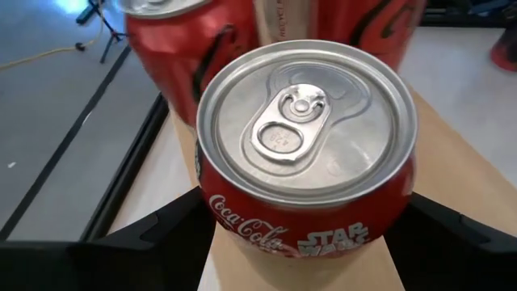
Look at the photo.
<question>How wide do my fingers need to spread to hold the red Coca-Cola can at (x=308, y=112), in inches? Reply in plain English.</question>
<answer>Around 1.9 inches, I'd say.</answer>
<question>How far is the red Coca-Cola can at (x=308, y=112) from me, looking through this camera, in inches? Reply in plain English.</question>
<answer>It's 2.5 inches away.</answer>
